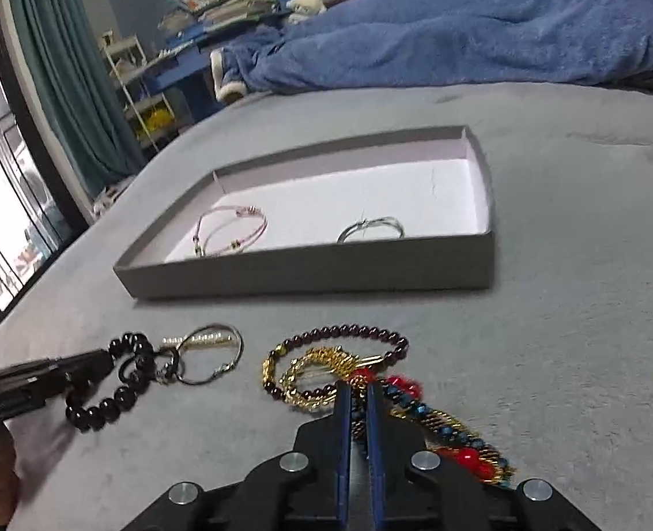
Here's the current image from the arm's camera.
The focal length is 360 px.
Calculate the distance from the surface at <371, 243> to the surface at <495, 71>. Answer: 79.1 cm
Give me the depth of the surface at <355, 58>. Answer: 86.6 cm
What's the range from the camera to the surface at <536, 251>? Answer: 19.5 cm
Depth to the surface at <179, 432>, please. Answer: 16.4 cm
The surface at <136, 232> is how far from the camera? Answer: 44.5 cm
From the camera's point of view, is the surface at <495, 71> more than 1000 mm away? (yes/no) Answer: no
